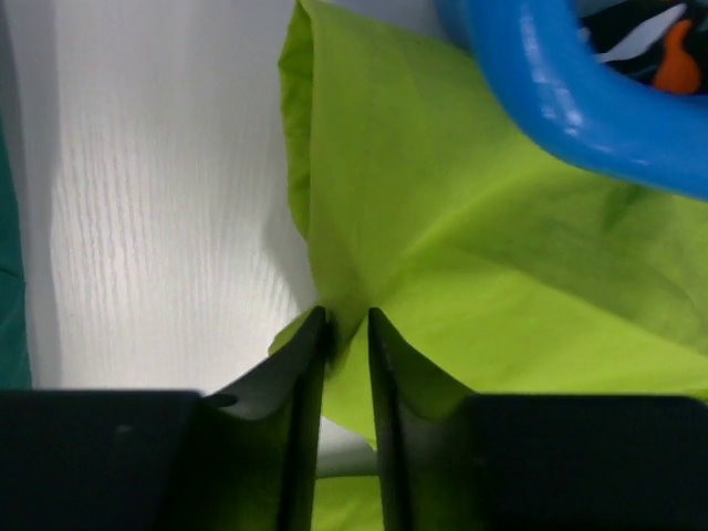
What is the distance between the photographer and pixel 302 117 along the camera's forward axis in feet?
0.562

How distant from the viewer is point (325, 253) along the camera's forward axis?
0.172m

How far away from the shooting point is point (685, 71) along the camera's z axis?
17.7cm

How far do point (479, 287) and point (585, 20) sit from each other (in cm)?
11.4

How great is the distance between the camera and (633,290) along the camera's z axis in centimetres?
22.5

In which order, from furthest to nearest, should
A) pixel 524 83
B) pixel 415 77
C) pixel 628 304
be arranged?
pixel 628 304 → pixel 415 77 → pixel 524 83

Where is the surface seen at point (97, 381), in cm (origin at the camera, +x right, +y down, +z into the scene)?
(-13.7, 6.0, 22.9)

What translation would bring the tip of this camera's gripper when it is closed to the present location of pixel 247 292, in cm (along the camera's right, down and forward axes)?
(-5.2, -0.6, 7.3)

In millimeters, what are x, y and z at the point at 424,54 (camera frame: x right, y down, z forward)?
(25, -78, 158)

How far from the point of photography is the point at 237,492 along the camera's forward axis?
0.142 feet

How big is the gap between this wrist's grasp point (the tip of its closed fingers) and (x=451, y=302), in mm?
75

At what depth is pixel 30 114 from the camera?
6.80 inches

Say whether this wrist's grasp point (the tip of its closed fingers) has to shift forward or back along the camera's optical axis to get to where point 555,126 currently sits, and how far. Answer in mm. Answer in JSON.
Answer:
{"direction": "back", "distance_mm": 61}

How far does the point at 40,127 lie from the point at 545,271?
232mm

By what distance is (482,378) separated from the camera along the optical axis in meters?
0.231

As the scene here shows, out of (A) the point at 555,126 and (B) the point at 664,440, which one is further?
(A) the point at 555,126

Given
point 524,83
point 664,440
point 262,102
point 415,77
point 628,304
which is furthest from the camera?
point 628,304

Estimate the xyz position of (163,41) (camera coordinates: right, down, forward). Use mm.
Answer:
(-76, -90, 171)

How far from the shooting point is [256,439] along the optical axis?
1.83 inches

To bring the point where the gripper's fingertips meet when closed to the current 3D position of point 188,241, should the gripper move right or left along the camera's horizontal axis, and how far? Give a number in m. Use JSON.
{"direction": "left", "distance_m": 0.076}

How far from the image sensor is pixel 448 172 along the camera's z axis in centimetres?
17.1

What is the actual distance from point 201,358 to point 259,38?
161mm

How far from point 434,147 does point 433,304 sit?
2.89 inches

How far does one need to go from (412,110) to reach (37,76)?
147 mm

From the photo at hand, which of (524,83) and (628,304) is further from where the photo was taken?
(628,304)

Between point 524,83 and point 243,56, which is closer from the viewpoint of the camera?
point 524,83

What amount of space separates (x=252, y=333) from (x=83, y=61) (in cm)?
14.3
